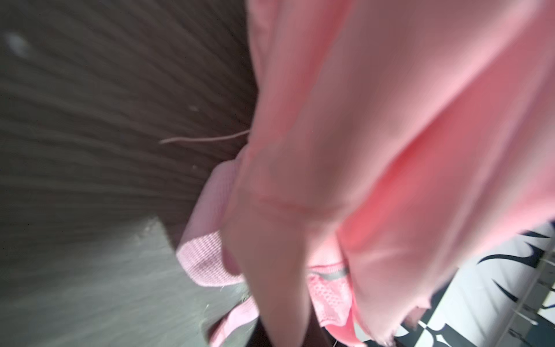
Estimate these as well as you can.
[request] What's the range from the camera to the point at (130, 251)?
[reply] I'd say 71 millimeters.
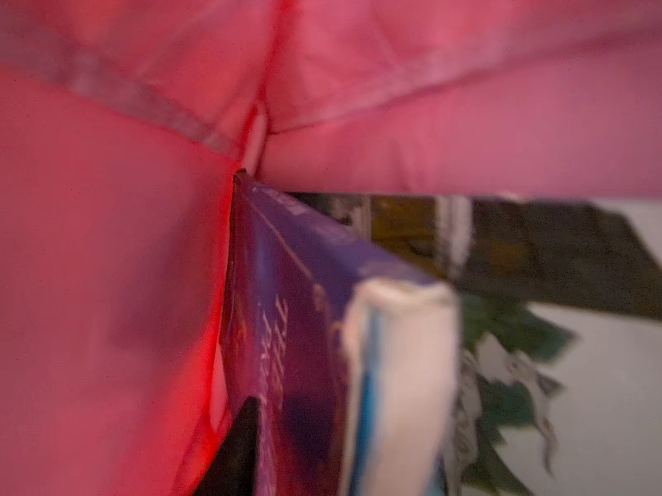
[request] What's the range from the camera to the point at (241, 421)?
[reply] I'd say 76 millimeters.
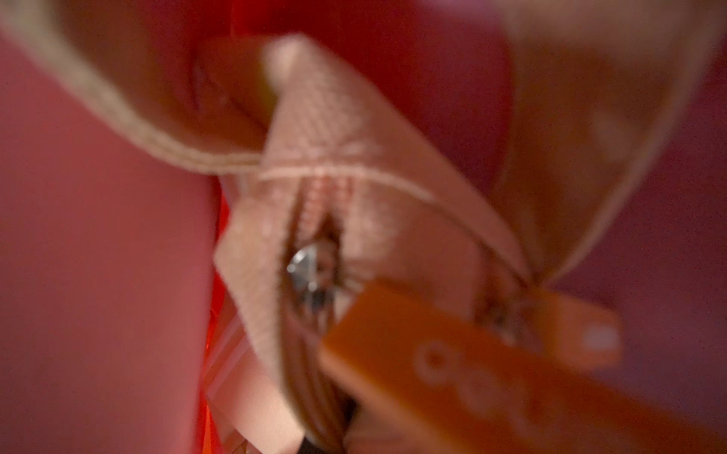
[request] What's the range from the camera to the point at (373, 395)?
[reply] I'd say 43 millimeters.
